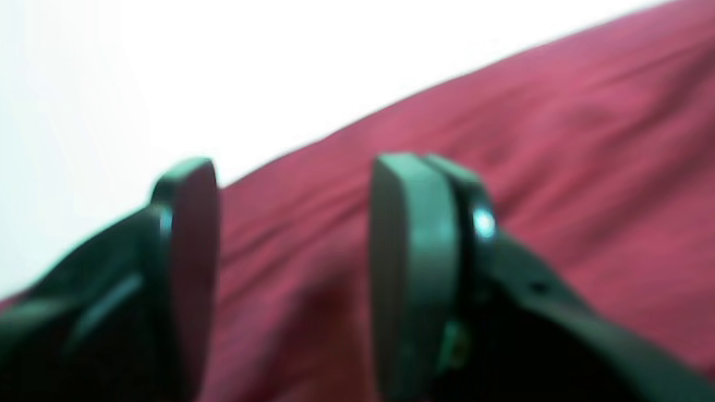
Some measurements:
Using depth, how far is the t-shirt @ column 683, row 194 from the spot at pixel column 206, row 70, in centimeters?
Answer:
13.9
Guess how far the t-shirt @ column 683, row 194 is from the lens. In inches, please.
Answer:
6.3
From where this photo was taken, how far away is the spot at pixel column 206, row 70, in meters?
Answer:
0.185
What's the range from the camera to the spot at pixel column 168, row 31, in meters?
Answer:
0.193
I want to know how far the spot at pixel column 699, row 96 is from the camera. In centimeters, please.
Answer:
17.5
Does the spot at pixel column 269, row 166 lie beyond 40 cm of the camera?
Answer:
nope
